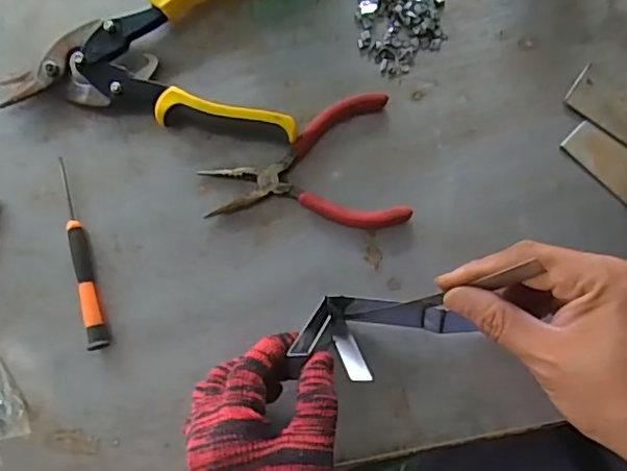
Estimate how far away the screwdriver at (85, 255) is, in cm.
44.8
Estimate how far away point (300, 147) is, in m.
0.445
